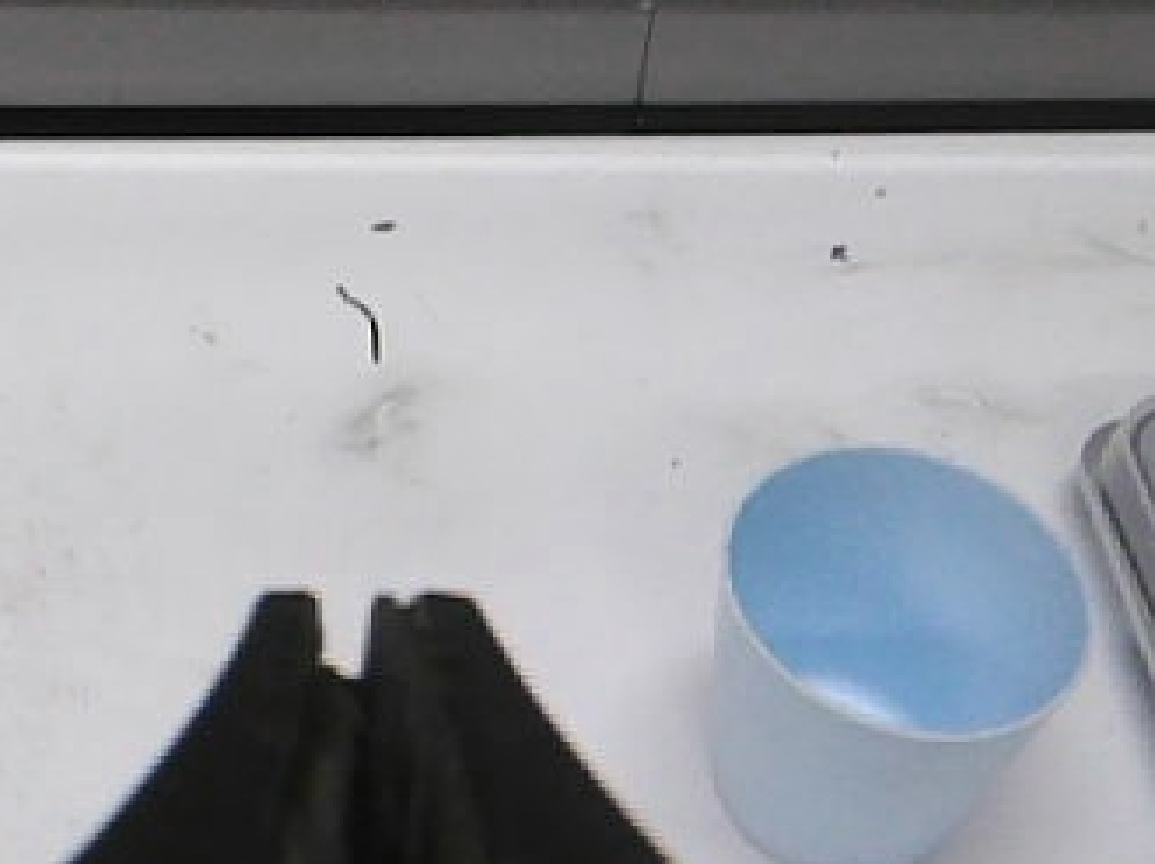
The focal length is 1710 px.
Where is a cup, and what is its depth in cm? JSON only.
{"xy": [897, 613], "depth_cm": 41.2}
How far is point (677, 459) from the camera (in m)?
0.487
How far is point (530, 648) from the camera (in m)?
0.443
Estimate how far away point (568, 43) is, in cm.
56.6
